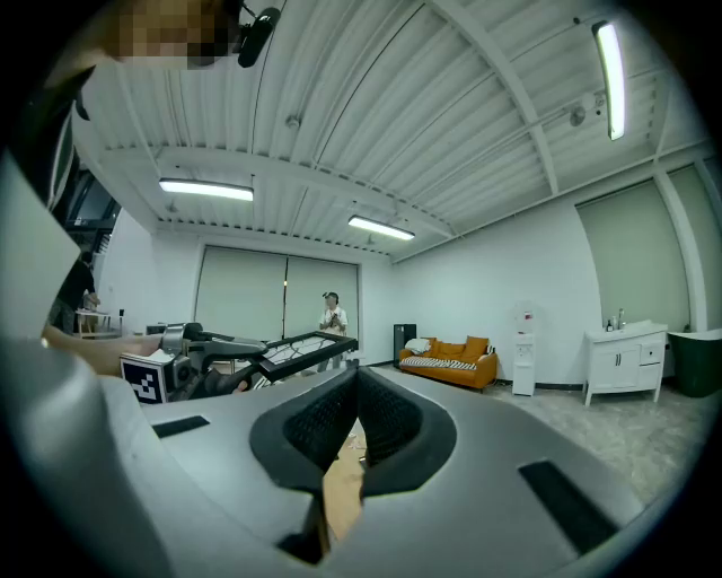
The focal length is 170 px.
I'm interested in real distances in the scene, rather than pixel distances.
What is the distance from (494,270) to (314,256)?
3.606m

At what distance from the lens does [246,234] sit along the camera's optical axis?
3.040 meters

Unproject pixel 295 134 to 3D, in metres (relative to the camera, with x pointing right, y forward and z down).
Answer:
(-0.665, 1.331, -1.495)

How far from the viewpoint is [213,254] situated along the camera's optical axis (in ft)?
9.252

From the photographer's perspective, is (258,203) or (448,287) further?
(448,287)

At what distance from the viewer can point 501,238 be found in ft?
7.909

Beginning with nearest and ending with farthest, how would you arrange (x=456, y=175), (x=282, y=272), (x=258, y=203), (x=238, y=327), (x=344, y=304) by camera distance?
1. (x=456, y=175)
2. (x=258, y=203)
3. (x=238, y=327)
4. (x=282, y=272)
5. (x=344, y=304)

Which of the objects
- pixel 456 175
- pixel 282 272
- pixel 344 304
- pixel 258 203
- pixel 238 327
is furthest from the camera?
pixel 344 304

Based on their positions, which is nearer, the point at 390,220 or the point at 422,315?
the point at 390,220

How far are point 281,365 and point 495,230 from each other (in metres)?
3.565

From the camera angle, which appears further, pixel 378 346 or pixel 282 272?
pixel 378 346

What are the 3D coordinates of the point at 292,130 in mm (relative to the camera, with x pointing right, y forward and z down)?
(-671, 1273, -1504)

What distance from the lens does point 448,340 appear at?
314.1 cm

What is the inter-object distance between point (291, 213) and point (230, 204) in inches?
41.13

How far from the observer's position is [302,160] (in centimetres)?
165.9

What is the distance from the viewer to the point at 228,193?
4.948 ft

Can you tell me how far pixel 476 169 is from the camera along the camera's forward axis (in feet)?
5.603

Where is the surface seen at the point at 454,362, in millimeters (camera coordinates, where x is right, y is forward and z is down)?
(1575, 2518, 1353)

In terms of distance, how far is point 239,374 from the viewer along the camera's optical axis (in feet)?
0.611

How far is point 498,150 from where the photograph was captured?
1354mm

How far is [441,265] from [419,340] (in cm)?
170.3

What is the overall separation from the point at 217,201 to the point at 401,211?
2.953 meters

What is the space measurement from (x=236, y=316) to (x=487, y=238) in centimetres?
500.7
